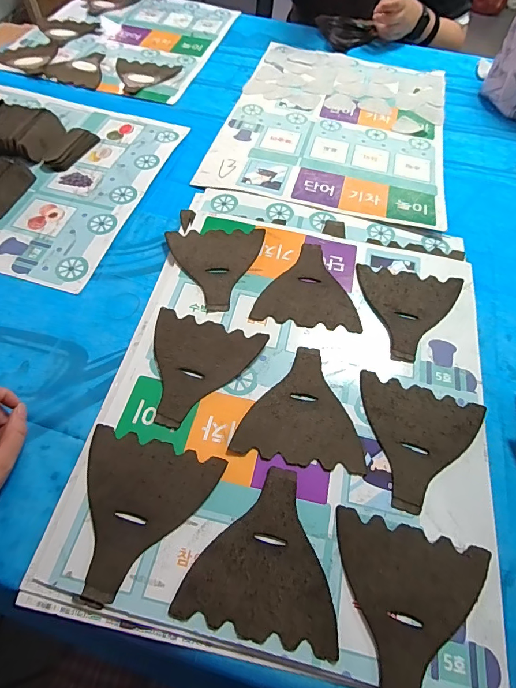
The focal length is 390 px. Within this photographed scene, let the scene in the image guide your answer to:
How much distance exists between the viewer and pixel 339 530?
34.9 centimetres

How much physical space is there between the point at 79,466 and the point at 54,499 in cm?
3.4

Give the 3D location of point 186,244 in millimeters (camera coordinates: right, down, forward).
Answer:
(-94, -132, 513)

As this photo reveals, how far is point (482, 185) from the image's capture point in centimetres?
62.1

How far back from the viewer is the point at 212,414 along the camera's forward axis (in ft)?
1.310

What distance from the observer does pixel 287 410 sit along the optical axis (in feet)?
1.322

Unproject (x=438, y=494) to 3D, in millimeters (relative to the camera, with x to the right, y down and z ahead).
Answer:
(172, 144, 370)

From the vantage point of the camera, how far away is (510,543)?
0.355 meters

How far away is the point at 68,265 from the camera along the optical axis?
1.640 ft

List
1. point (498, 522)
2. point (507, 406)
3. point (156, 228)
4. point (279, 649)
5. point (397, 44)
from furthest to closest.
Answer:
point (397, 44) → point (156, 228) → point (507, 406) → point (498, 522) → point (279, 649)

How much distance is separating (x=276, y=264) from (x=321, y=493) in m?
0.286

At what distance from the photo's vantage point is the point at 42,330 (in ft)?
1.467

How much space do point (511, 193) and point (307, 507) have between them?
0.587m

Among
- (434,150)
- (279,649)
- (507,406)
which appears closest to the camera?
(279,649)

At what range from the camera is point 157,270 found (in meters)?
0.505

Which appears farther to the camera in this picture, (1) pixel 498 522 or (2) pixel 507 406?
(2) pixel 507 406

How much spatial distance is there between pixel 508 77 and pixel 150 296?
30.21 inches

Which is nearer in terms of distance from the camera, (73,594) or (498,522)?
(73,594)

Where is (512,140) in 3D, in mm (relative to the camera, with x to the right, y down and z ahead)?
(463, -370, 704)

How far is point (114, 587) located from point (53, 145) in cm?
61.8

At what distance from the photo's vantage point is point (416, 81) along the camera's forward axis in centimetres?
78.8

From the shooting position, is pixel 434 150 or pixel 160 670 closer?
pixel 160 670

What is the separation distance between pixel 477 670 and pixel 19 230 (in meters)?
0.681
